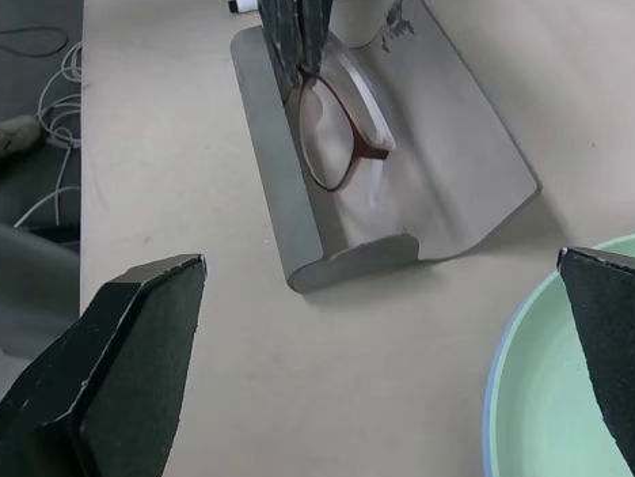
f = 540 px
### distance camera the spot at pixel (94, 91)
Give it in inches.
11.5 inches.

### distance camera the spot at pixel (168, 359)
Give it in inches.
3.4 inches.

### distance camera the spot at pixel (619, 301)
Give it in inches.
3.3 inches.

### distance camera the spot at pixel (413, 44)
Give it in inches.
11.3 inches.

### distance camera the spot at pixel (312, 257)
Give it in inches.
8.8 inches.

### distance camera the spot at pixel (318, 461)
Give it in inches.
7.9 inches.

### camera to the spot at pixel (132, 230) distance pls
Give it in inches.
9.8 inches.

